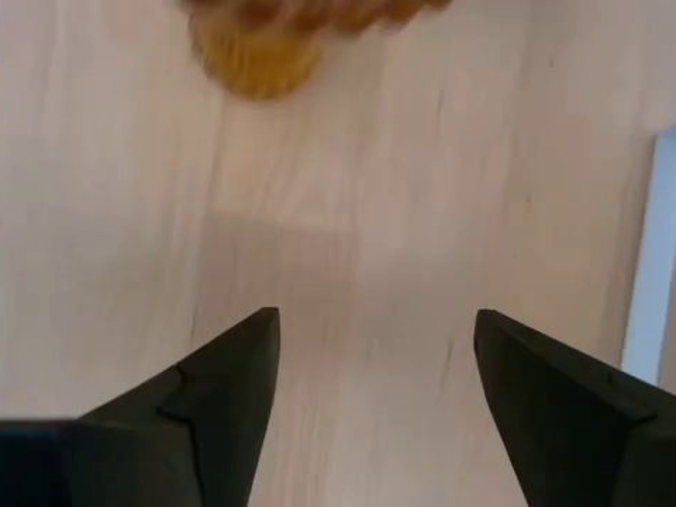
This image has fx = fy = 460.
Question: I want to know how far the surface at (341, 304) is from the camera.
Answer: about 14.0 cm

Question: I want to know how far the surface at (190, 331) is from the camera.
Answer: about 13.1 cm

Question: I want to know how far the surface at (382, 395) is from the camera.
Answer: about 14.4 cm

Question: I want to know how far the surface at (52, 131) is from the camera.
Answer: about 12.2 cm

